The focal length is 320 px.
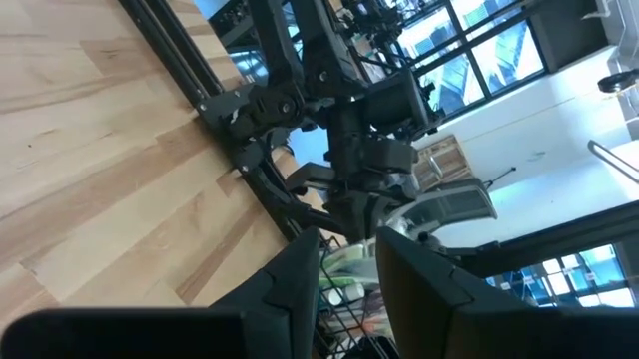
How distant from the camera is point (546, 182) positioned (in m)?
3.756

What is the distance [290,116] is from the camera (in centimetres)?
44.9

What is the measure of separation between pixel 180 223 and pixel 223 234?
0.218 feet

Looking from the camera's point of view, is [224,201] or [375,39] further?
[375,39]

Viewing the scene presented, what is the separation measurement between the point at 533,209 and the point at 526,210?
0.073 meters

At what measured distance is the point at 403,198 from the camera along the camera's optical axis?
16.97 inches

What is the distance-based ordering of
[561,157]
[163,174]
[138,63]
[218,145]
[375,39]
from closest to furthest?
[163,174], [138,63], [218,145], [375,39], [561,157]

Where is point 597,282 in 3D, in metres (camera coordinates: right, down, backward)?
(3.393, 1.232, -3.935)

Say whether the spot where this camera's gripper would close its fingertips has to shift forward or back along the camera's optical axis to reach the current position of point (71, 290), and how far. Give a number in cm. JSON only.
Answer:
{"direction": "forward", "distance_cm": 15.7}

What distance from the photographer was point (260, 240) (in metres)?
0.496

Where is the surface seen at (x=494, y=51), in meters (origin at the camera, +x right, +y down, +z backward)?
(1.977, -1.502, -3.665)

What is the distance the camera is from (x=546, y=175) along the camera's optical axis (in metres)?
3.768

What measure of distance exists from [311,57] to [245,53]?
6.093 ft

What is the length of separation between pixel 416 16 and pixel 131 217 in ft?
12.994

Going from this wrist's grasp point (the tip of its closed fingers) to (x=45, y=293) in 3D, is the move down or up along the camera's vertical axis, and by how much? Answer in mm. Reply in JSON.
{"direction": "down", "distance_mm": 68}

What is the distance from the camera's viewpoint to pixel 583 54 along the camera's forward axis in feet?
11.297

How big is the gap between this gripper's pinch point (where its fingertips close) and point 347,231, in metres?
0.294

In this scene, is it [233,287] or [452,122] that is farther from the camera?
[452,122]

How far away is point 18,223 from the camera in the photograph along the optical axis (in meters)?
0.256

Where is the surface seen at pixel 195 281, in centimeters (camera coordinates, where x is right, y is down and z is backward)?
(-14.5, 11.4, -37.0)

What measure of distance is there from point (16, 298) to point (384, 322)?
0.386 meters

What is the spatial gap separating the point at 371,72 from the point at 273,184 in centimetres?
150.0

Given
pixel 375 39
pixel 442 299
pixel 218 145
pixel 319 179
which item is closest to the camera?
pixel 442 299

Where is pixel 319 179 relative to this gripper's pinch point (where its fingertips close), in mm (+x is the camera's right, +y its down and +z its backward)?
(-12, -22, -251)

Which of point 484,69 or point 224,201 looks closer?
point 224,201

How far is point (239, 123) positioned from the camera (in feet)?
1.592

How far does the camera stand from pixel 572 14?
3.400 meters
